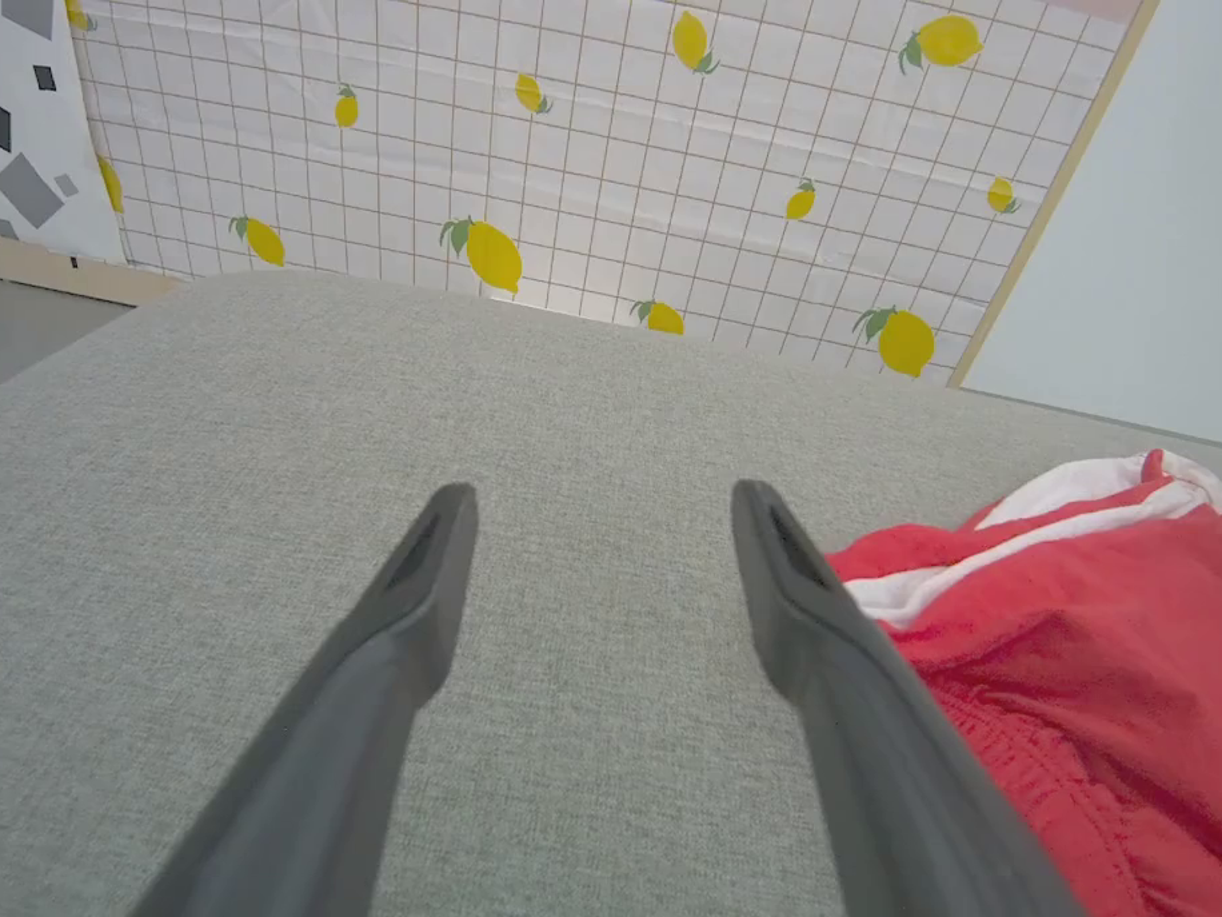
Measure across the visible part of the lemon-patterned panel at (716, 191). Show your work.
Real size ≈ 123.4 cm
Endpoints: (123, 191), (1051, 191)
Apparent size = 1051 - 123 = 928 px
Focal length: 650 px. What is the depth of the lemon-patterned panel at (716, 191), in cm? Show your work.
Depth = focal length * real size / apparent size = 650 * 123.4 / 928 = 86.4 cm
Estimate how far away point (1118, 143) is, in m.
0.841
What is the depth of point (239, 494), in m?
0.238
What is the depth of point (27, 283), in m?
1.039
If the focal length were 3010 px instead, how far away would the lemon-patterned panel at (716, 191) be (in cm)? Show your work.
Depth = focal length * real size / apparent size = 3010 * 123.4 / 928 = 400.3 cm
